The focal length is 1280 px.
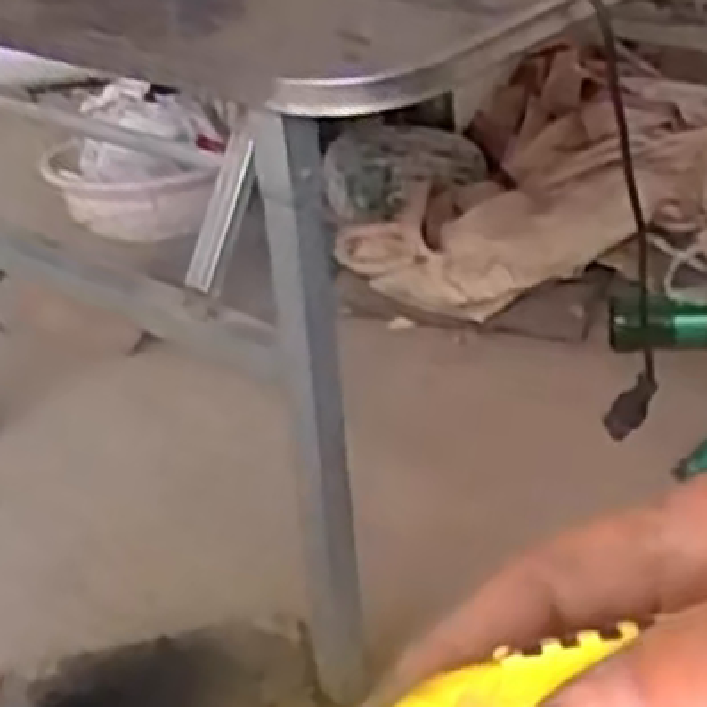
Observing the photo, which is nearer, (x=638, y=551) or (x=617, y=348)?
(x=638, y=551)

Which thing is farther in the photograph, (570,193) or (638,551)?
(570,193)

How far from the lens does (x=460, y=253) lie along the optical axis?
150.8cm

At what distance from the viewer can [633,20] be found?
1352 mm

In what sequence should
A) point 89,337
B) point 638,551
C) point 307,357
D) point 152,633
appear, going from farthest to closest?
point 89,337 > point 152,633 > point 307,357 > point 638,551

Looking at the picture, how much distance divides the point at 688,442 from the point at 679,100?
40.2 centimetres

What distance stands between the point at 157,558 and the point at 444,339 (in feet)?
1.489

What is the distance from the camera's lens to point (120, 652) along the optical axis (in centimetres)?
111.7

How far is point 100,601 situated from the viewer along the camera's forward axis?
1.211 m

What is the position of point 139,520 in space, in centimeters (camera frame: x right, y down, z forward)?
(-21.0, 16.4, 126.4)

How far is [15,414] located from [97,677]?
0.480 metres

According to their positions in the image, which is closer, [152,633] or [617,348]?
[152,633]

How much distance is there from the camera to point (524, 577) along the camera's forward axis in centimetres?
22.1

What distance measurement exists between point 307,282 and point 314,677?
14.94 inches

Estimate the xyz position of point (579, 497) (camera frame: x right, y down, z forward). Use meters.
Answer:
(0.235, 0.149, 1.330)

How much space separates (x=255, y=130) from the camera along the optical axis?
78.9cm

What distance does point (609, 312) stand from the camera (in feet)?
4.674

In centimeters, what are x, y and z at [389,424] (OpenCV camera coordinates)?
(3.9, 7.8, 140.2)

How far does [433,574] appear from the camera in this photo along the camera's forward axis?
1338mm

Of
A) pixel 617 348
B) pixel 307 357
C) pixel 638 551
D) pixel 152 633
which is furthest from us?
pixel 617 348

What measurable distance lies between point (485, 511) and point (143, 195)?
0.677m

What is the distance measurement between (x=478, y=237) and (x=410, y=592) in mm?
431

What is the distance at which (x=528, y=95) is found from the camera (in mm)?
1647
